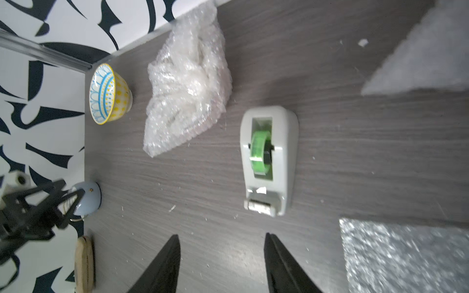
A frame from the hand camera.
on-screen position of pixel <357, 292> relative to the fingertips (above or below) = below
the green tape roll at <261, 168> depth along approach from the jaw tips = 0.084 m
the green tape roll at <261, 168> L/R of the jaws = right
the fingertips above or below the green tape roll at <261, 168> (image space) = below
